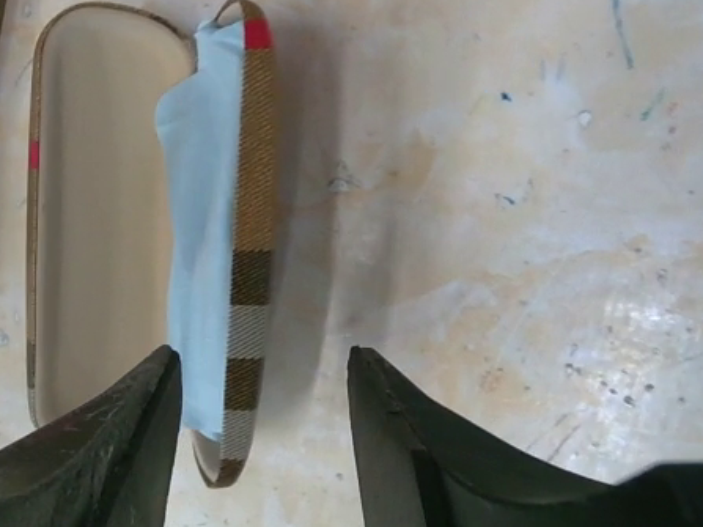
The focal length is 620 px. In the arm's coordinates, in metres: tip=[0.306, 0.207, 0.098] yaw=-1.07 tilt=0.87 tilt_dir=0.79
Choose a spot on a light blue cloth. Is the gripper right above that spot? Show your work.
Light blue cloth: at (197, 118)
Spot straight below the gripper: (340, 317)
Offset right in the picture ~ -0.051 m
Offset up in the picture ~ 0.072 m
Picture right, in the arm's axes = (cos(yaw), sin(yaw)) = (cos(-1.07), sin(-1.07)) = (0.480, -0.877)
Picture up, in the arm's axes = (-sin(yaw), cos(yaw)) = (0.877, 0.480)
Move = offset right * picture right + offset up * picture up = -0.051 * (0.480, -0.877) + 0.072 * (0.877, 0.480) = (0.039, 0.079) m
Goal = tip + move = (0.306, 0.207) + (0.039, 0.079) = (0.345, 0.286) m
Distance to move = sqrt(0.039**2 + 0.079**2) = 0.088 m
Lined up (within 0.02 m)? 0.088 >= 0.02, so no
